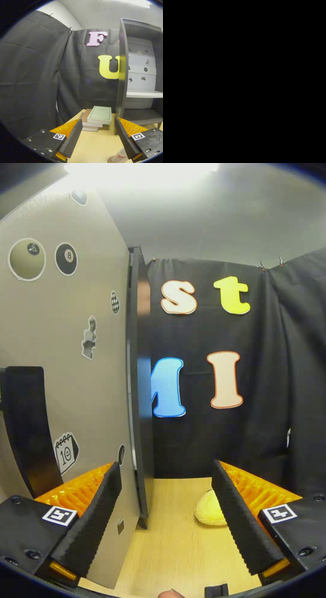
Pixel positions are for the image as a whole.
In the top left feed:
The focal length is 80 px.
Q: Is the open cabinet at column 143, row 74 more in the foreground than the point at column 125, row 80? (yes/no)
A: no
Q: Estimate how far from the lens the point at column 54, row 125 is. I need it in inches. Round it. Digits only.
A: 32
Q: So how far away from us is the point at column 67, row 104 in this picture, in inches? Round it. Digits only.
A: 39
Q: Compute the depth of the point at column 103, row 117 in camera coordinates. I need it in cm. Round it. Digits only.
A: 46
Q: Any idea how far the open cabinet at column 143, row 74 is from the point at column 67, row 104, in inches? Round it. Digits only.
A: 40
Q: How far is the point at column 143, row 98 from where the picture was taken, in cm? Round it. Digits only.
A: 46
